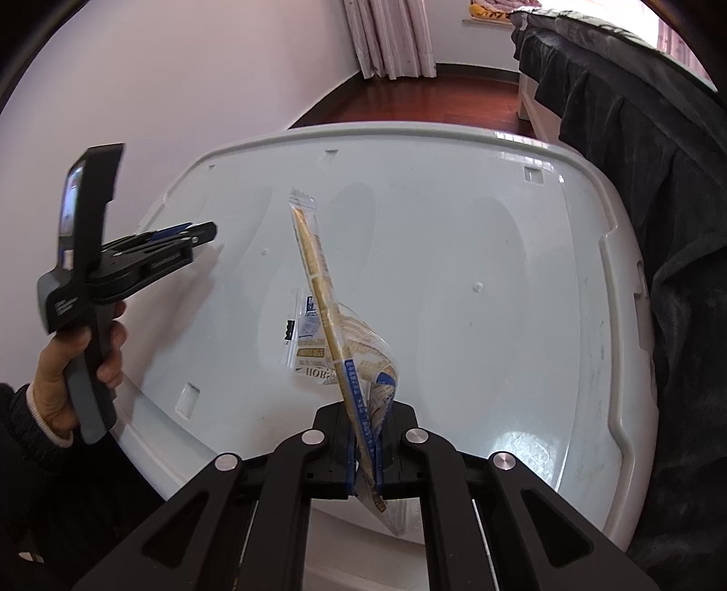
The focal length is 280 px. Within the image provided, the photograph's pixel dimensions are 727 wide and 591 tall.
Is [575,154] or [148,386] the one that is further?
[575,154]

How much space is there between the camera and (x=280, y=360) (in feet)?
0.594

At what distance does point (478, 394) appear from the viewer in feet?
0.479

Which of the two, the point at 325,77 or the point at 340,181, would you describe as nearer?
the point at 340,181

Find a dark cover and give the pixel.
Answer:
[658,181]

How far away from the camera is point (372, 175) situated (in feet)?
0.830

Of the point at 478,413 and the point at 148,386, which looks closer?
the point at 478,413

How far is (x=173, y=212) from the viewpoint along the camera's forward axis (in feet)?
1.070

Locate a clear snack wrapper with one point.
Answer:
[327, 309]

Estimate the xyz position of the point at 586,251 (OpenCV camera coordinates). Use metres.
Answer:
(0.179, -0.052, 0.170)

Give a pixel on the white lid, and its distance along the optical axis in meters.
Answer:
[500, 254], 0.185 meters

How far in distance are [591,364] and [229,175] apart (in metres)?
0.452

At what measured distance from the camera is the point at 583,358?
13.8 cm

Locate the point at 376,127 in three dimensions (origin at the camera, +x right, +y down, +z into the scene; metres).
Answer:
(0.013, -0.234, 0.291)

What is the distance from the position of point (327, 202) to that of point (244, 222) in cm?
9.3

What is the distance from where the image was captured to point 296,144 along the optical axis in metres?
0.323

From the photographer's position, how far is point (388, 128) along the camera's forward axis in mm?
285

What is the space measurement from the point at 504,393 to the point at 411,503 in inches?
3.18

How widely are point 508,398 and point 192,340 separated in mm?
239

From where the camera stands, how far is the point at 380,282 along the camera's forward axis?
0.637 ft
